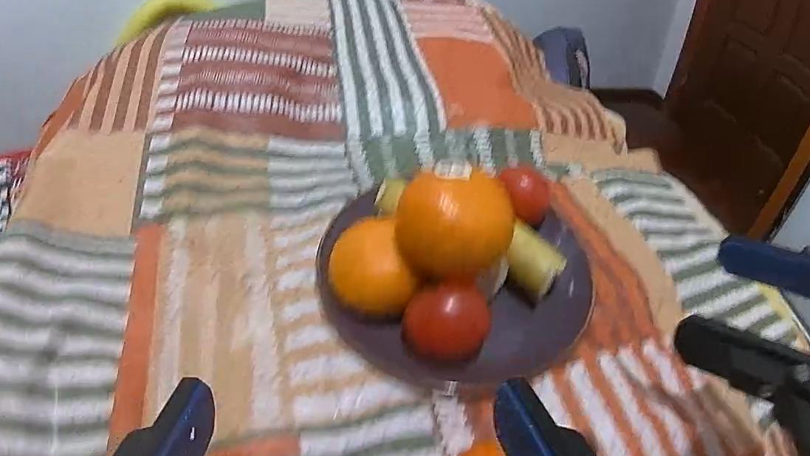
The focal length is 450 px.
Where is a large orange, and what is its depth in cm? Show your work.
Pixel: (455, 217)
Edge pixels: (396, 222), (514, 219)
Size in pixels = √((514 − 396)² + (222 − 219)²) = 118 px
True size ≈ 6.6 cm
Depth = focal length × true size ÷ size in pixels = 450 × 6.6 ÷ 118 = 25.2 cm
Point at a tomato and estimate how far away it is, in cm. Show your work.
Pixel: (447, 320)
Edge pixels: (402, 321), (490, 321)
Size in pixels = 490 − 402 = 88 px
True size ≈ 5.0 cm
Depth = focal length × true size ÷ size in pixels = 450 × 5.0 ÷ 88 = 25.6 cm
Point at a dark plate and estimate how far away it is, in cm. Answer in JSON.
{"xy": [529, 337], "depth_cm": 27.2}
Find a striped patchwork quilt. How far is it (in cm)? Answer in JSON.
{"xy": [151, 250], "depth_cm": 33.2}
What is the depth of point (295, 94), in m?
0.448
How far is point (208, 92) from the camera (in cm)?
41.4
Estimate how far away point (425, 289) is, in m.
0.259
